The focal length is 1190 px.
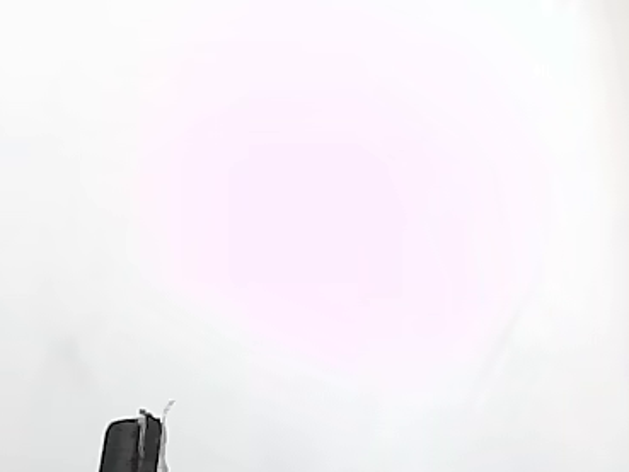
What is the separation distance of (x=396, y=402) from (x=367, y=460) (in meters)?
0.015

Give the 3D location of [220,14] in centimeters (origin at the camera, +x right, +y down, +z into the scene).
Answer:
(-2.3, -5.6, 29.0)

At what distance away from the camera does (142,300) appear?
25.9cm

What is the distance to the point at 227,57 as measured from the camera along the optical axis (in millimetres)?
285

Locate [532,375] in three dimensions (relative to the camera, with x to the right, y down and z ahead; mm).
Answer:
(50, 32, 263)

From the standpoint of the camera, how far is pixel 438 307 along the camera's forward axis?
0.266 meters

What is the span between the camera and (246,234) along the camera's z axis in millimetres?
268

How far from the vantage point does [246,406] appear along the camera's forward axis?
0.253 meters

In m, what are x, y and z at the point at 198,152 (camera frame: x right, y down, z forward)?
(-0.027, -0.020, 0.274)

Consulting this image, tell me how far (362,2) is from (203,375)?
0.106 metres

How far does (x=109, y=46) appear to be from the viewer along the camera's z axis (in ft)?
0.929

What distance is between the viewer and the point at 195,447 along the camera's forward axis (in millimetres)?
248

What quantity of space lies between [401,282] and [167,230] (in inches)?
2.13

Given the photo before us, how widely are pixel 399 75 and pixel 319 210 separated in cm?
4.2

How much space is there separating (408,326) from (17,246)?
90 millimetres

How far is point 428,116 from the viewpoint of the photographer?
0.285 meters

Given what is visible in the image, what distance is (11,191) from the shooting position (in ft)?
0.872

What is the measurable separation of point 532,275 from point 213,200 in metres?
0.076
